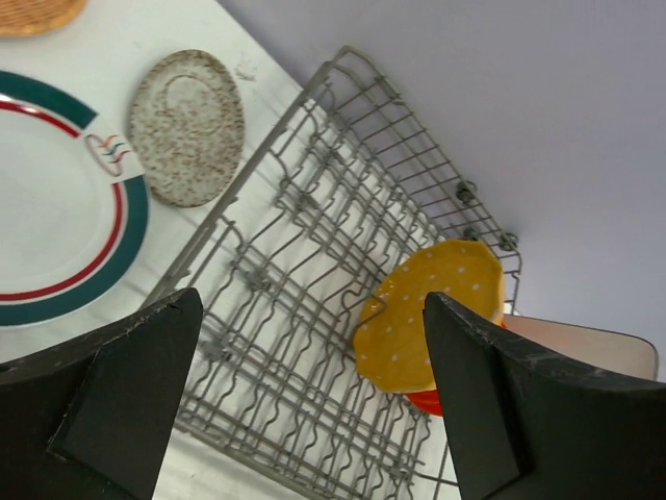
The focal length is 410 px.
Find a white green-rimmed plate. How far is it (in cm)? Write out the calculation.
Pixel: (73, 182)
Edge pixels: (74, 98), (74, 309)
Size in pixels = 309 - 98 = 211 px
True size ≈ 17.6 cm
Depth = focal length · true size / size in pixels = 410 · 17.6 / 211 = 34.2 cm
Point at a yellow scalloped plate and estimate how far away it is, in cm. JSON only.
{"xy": [459, 268], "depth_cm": 46.4}
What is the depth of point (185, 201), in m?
0.401
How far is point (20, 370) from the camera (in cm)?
7.5
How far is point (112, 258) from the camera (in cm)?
34.0
